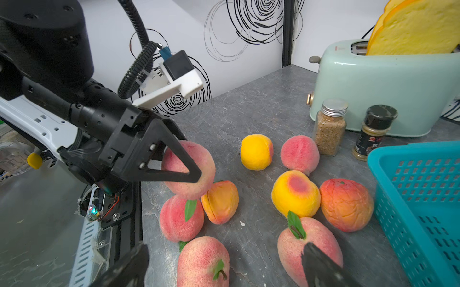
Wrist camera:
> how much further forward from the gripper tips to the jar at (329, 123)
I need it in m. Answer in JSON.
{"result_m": 0.237}
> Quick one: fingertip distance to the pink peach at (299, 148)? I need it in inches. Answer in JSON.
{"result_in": 10.2}
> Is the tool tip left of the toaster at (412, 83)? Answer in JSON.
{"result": true}
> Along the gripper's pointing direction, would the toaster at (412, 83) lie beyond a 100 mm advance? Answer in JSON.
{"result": true}
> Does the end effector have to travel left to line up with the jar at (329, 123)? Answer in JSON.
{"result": false}
